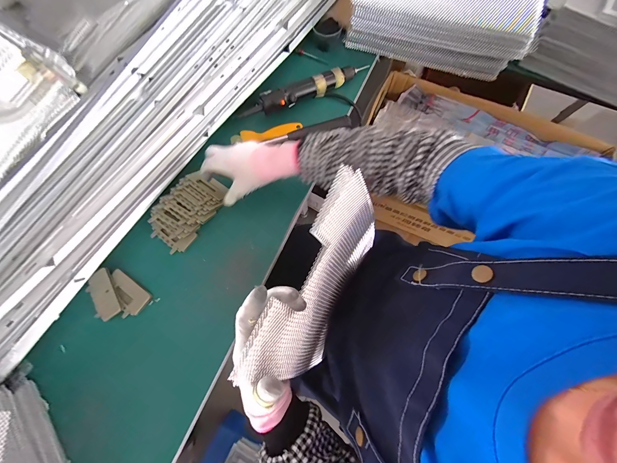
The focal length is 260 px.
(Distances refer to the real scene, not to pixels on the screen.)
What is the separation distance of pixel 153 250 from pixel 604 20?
0.876m

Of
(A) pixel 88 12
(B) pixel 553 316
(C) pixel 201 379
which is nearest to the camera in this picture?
(B) pixel 553 316

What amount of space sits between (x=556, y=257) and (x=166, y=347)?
777 millimetres

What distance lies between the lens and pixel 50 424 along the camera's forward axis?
0.423 m

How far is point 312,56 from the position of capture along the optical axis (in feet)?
1.950

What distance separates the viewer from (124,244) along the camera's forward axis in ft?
1.581

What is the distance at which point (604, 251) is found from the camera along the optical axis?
0.558ft

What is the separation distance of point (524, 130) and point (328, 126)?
0.542 metres

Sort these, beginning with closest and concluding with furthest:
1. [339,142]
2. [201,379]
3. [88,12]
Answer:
[339,142] < [88,12] < [201,379]

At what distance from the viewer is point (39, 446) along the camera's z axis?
395 mm

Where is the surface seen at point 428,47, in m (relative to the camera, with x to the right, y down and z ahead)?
(0.246, -0.378, 0.535)

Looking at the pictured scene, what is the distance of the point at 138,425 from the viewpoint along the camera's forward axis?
1.747ft

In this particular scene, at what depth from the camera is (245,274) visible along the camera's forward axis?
49.3 centimetres

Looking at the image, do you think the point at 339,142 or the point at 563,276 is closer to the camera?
the point at 563,276

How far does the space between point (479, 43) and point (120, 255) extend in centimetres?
78.4

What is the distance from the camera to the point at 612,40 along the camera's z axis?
1.465 ft

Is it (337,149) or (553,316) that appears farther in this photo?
(337,149)

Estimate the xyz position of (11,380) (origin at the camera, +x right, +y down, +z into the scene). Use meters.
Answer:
(-0.480, 0.241, 0.422)

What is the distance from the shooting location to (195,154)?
1.682 feet

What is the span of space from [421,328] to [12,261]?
1.964 ft

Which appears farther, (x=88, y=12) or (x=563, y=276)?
(x=88, y=12)

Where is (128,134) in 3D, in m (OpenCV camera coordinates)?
(-0.328, -0.176, 0.474)

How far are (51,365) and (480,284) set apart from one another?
26.97 inches
